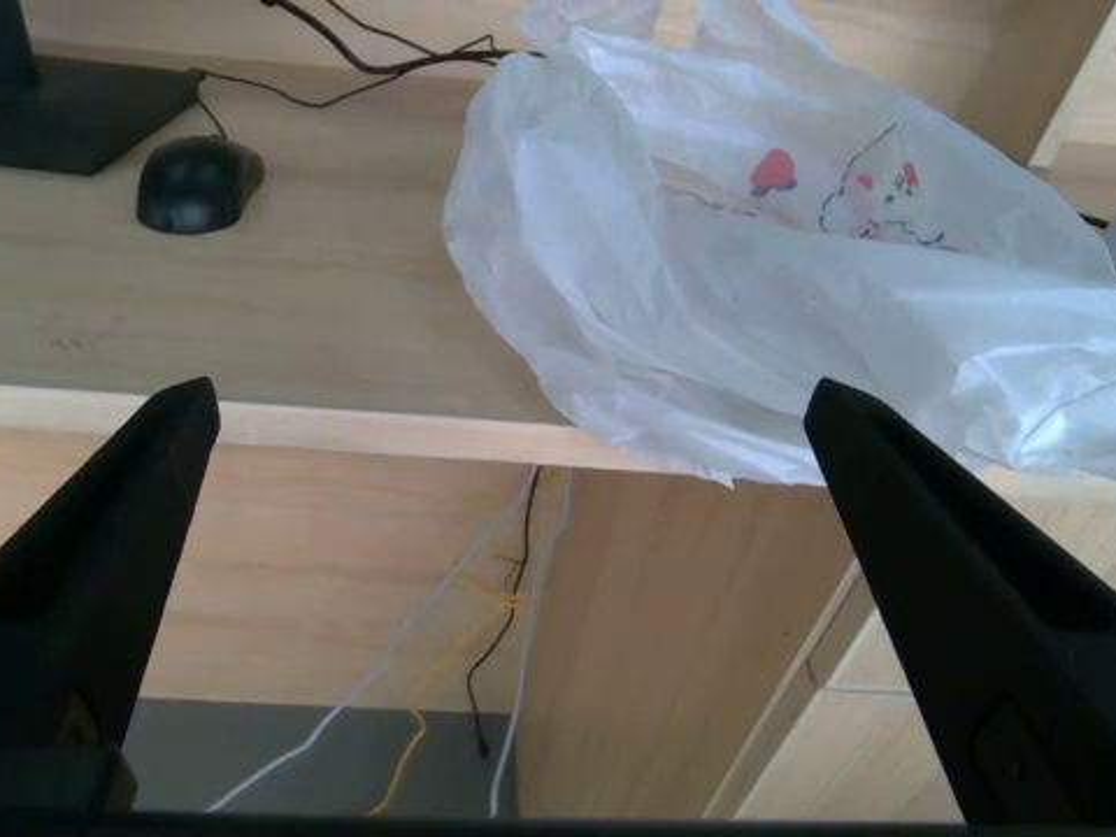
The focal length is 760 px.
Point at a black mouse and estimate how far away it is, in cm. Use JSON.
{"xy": [201, 170], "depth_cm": 36.4}
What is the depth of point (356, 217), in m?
0.392
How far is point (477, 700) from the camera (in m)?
1.082
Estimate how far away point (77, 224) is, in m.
0.358
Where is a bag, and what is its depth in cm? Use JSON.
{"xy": [738, 231], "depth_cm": 20.5}
